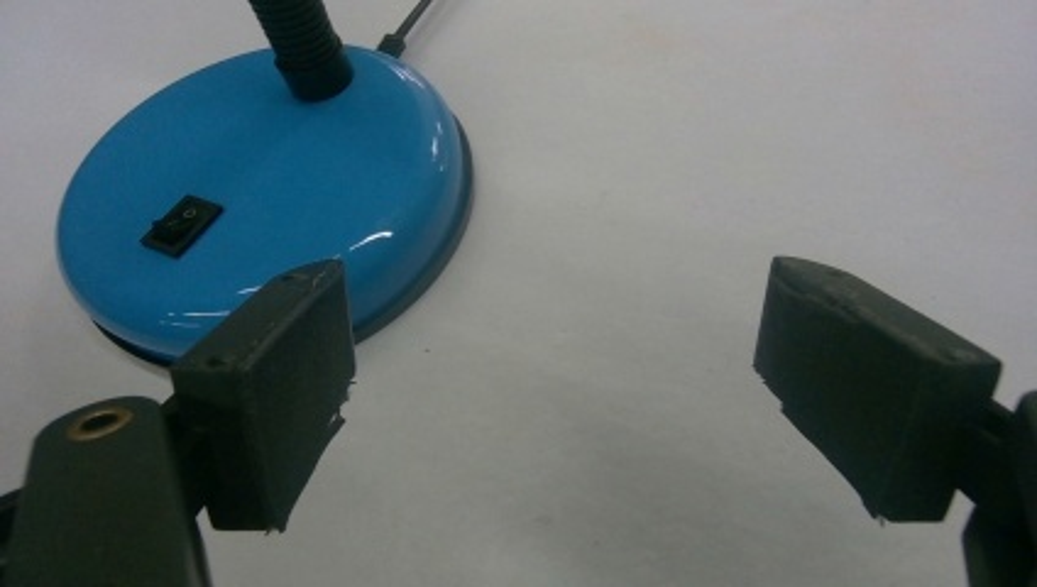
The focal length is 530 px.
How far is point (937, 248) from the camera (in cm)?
16.8
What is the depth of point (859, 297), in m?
0.080
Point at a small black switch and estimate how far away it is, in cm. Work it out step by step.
Position in the image: (177, 228)
Edges: (158, 247), (204, 201)
Apparent size = sqrt((204 - 158)^2 + (247 - 201)^2) = 65 px
Real size ≈ 1.9 cm
Depth = focal length * real size / apparent size = 530 * 1.9 / 65 = 15.5 cm
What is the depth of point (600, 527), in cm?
13.2
